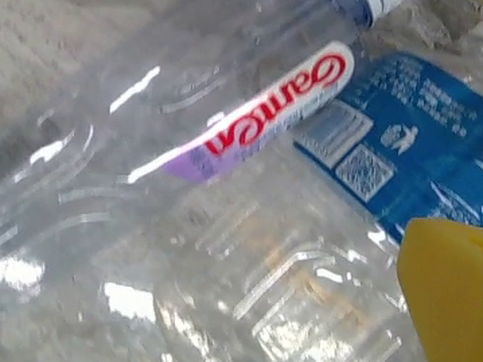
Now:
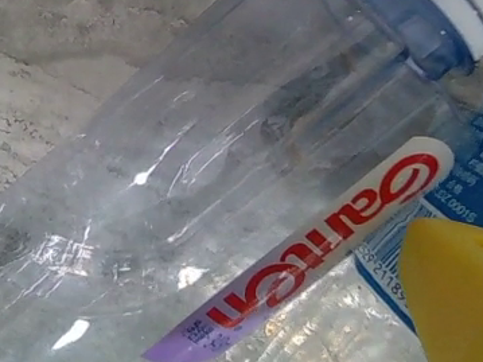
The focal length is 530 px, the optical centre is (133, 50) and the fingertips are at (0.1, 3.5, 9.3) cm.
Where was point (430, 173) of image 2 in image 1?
[340, 69]
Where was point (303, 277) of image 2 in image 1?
[262, 128]
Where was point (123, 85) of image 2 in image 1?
[145, 26]
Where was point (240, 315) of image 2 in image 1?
[222, 148]
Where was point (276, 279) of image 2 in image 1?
[246, 125]
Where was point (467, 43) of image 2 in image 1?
[369, 4]
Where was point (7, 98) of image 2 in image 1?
[61, 29]
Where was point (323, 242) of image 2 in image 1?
[276, 103]
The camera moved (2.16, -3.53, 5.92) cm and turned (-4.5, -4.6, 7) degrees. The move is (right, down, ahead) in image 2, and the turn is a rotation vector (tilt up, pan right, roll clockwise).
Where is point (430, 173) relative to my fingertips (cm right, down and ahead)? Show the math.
Match in image 1: (340, 69)
Lens distortion: small
Without the rotation = (340, 69) rotated by (4.5, 4.6, -7) degrees = (389, -2)
Shift in y = -2 − 173 = -175 px
Pixels from centre = -2 − 50 = -52 px
Depth = (focal length × move down − pixels from centre × move ahead) / shift = (530 × (-3.53) − (-52) × 5.92) / (-175) = (-1870.9 − (-307.84)) / (-175) = -1563.06 / (-175) = 8.9 cm
Right of the camera = (x − centre x) × depth / focal length = (430 − 133) × 8.9 / 530 = 5.0 cm
Down from the camera = (y − centre y) × depth / focal length = (173 − 50) × 8.9 / 530 = 2.1 cm
From the fingertips = (right, down, depth) − fingertips = (5.0, 2.1, 8.9) − (0.1, 3.5, 9.3) = (4.9, -1.4, -0.4) cm
Between the fingers? maybe
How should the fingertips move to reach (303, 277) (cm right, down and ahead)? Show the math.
Match in image 1: (262, 128)
Lens distortion: small
Without the rotation = (262, 128) rotated by (4.5, 4.6, -7) degrees = (313, 68)
Shift in y = 68 − 277 = -209 px
Pixels from centre = 68 − 50 = 18 px
Depth = (focal length × move down − pixels from centre × move ahead) / shift = (530 × (-3.53) − 18 × 5.92) / (-209) = (-1870.9 − 106.56) / (-209) = -1977.46 / (-209) = 9.5 cm
Right of the camera = (x − centre x) × depth / focal length = (303 − 133) × 9.5 / 530 = 3.0 cm
Down from the camera = (y − centre y) × depth / focal length = (277 − 50) × 9.5 / 530 = 4.1 cm
From the fingertips = (right, down, depth) − fingertips = (3.0, 4.1, 9.5) − (0.1, 3.5, 9.3) = (2.9, 0.6, 0.2) cm
Between the fingers? maybe
